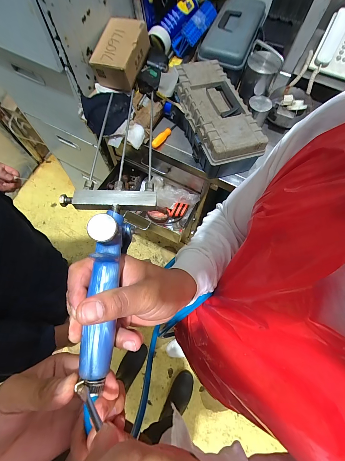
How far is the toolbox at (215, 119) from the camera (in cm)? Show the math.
Endpoints: (178, 66), (245, 171)
True size ≈ 36.9 cm
Apparent size = sqrt((245 - 178)^2 + (171 - 66)^2) = 125 px
Focal length ≈ 210 px
Distance from the camera = focal length * true size / apparent size = 210 * 36.9 / 125 = 62.0 cm
